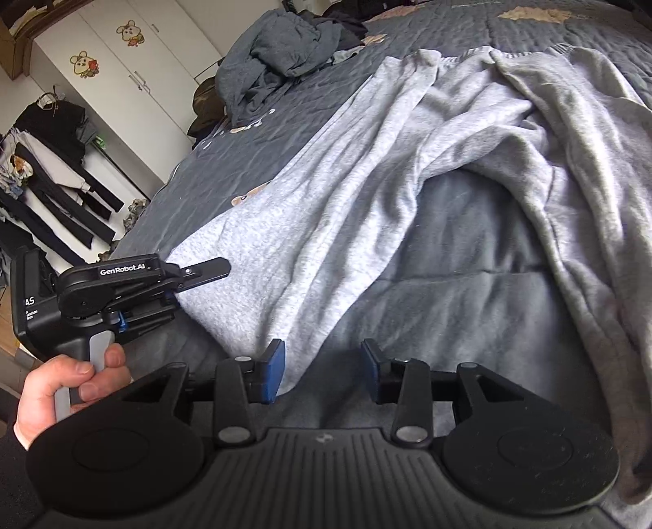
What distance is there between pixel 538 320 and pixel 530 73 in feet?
0.897

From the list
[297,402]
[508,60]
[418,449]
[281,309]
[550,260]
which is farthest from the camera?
[508,60]

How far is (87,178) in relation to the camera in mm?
1378

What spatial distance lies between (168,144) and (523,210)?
2.228 metres

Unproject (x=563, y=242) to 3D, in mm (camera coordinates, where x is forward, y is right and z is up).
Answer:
(131, 136, 18)

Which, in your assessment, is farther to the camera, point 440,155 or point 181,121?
point 181,121

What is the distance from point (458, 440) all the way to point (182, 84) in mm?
2521

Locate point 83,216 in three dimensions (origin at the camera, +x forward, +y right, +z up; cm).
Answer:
(149.1, -155.4, 37.6)

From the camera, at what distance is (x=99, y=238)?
1.792 m

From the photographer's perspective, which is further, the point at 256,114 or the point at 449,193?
the point at 256,114

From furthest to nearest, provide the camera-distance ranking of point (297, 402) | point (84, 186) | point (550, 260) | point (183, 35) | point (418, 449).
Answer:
point (183, 35)
point (84, 186)
point (297, 402)
point (550, 260)
point (418, 449)

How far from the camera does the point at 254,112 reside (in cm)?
58.5

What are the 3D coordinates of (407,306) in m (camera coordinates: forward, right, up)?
(0.170, 0.049, -0.019)

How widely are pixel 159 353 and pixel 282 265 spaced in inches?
6.87

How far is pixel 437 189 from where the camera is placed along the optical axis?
0.689 feet

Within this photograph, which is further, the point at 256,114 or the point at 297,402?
the point at 256,114

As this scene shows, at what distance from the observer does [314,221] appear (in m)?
0.246

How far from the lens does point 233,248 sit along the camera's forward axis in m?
0.259

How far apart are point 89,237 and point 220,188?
2.038 m

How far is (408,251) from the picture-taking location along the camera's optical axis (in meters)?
0.194

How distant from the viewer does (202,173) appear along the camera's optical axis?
21.95 inches

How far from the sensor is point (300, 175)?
0.300 meters

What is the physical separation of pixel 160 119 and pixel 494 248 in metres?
2.262
